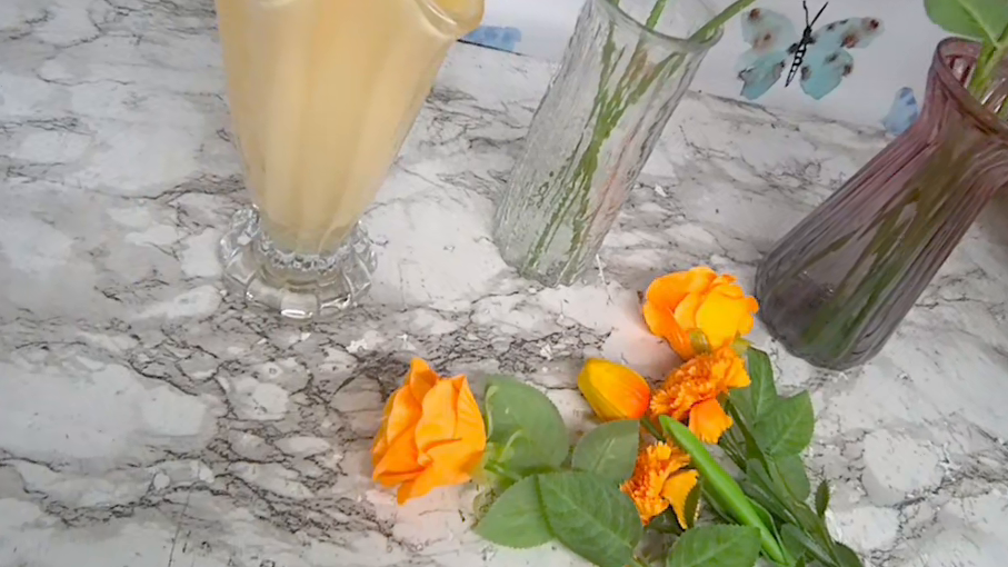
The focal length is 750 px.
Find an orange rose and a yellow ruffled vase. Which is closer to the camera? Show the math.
Orange rose: at (428, 449), depth ~ 35.8 cm
Yellow ruffled vase: at (339, 37), depth ~ 28.7 cm
Compare the depths: 28.7 < 35.8
Closer to the camera: yellow ruffled vase
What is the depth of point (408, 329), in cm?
44.9
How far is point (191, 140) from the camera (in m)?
0.485
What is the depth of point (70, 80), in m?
0.485
